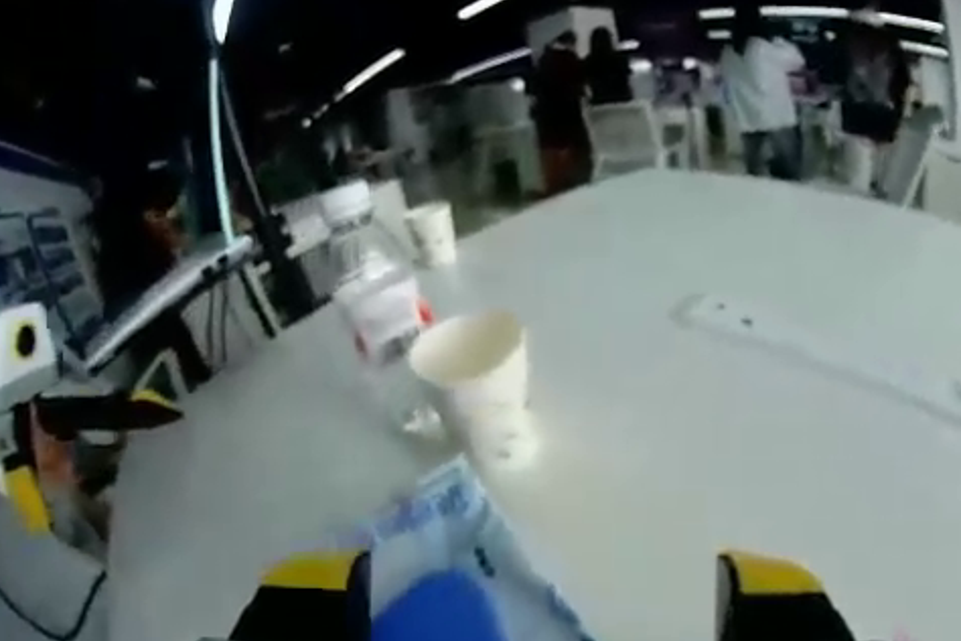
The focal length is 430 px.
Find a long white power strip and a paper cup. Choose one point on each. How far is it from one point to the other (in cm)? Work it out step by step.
Long white power strip: pixel (726, 319), depth ≈ 34.6 cm
Paper cup: pixel (469, 360), depth ≈ 25.2 cm
Offset across the image ≈ 20.8 cm
Depth offset = 34.6 − 25.2 = 9.4 cm
Distance = √(offset across the image² + depth offset²) = √(20.8² + 9.4²) = 22.8 cm
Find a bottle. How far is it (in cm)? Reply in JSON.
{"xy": [380, 299], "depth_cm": 24.3}
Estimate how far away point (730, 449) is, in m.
0.234
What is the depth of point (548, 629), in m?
0.163
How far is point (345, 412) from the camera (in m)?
0.342
